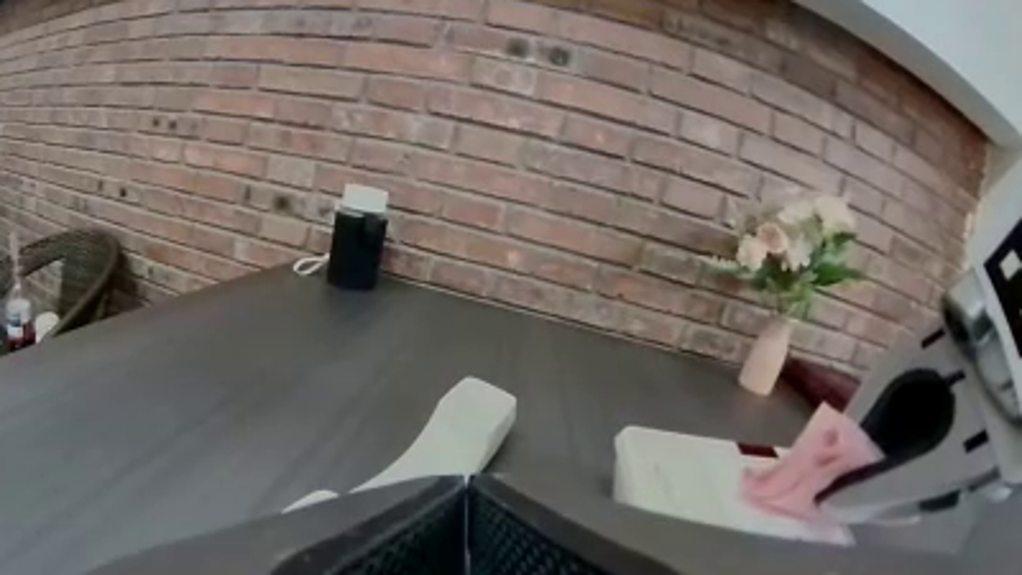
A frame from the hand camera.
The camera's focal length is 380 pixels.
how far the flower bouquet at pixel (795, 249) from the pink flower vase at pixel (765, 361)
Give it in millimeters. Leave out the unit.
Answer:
195
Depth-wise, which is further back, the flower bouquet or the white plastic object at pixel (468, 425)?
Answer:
flower bouquet
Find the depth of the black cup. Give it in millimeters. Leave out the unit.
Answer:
563
